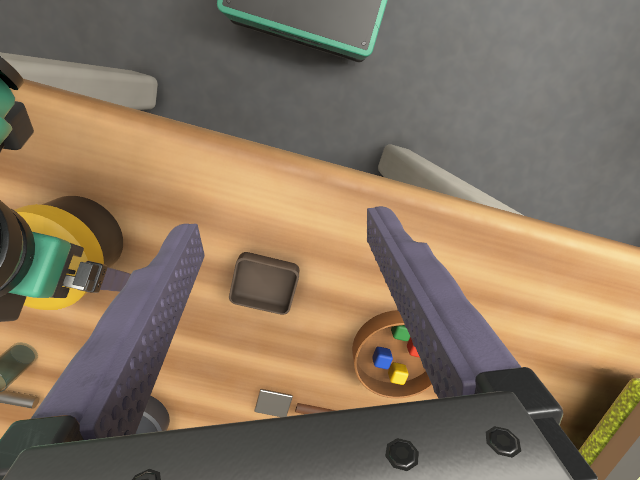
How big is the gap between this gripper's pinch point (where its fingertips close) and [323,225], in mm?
282

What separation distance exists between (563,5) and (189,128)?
125.5 cm

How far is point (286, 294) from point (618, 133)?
1.369 m

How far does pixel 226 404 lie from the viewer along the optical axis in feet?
1.805

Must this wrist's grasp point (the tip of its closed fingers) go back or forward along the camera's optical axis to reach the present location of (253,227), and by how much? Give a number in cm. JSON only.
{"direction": "forward", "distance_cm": 28.1}

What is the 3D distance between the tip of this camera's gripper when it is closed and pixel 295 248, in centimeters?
29.2

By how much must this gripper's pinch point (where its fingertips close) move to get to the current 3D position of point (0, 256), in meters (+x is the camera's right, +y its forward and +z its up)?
(-0.157, 0.031, -0.013)

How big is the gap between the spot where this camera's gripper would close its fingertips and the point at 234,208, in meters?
0.287

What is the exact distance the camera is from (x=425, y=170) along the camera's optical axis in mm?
806

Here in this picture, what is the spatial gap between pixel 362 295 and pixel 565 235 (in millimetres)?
267

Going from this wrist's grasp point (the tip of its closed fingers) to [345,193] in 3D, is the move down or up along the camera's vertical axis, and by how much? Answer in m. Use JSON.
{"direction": "up", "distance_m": 0.051}

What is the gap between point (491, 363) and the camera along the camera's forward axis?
80 mm

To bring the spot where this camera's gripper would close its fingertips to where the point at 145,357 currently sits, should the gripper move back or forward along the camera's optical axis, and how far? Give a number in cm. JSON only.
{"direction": "back", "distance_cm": 7.0}

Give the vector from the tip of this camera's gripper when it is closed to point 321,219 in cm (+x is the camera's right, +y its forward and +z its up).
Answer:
(1.8, 27.8, 2.1)

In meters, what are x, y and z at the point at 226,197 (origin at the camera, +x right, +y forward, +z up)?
(-0.110, 0.434, 0.050)

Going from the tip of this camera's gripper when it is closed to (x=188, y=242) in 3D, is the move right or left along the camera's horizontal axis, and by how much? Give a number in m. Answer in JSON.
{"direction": "left", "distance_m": 0.036}

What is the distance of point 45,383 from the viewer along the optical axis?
531 mm

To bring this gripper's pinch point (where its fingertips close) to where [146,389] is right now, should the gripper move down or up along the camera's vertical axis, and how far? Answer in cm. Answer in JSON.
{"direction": "down", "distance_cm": 4.3}

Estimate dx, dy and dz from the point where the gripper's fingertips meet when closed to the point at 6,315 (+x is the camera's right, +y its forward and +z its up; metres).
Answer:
(-0.191, 0.075, -0.053)

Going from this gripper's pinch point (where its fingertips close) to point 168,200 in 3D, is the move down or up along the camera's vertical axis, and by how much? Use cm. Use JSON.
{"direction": "up", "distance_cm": 4.3}
